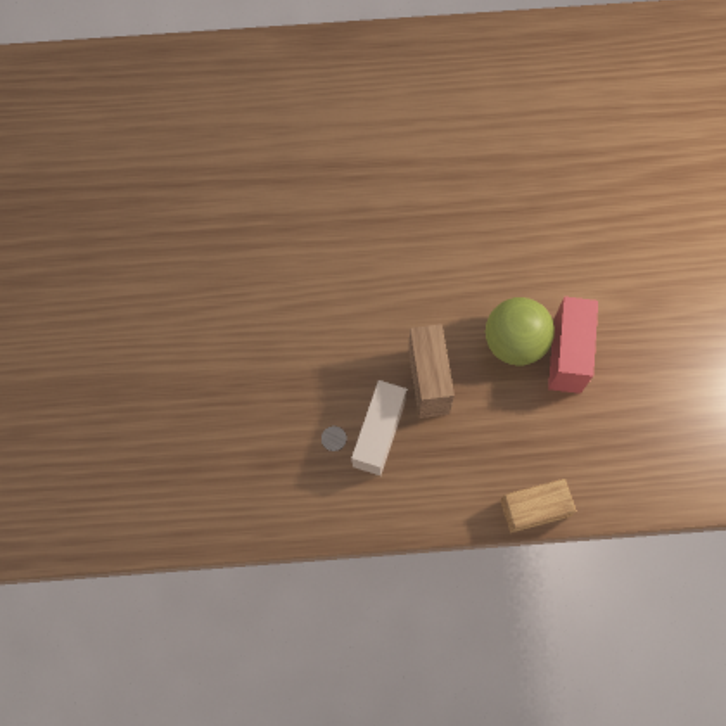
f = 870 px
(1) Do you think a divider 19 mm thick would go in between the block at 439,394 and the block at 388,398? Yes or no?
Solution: No.
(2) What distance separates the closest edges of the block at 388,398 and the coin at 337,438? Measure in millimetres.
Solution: 14
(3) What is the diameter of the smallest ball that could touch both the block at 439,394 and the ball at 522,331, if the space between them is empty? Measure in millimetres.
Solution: 44
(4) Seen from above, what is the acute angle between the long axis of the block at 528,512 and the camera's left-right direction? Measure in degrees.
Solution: 15
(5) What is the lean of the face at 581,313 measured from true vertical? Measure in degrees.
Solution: 90
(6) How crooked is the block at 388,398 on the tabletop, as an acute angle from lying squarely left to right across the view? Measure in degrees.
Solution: 71
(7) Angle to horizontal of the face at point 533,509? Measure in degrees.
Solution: 0
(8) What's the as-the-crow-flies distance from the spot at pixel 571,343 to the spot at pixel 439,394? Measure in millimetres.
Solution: 137
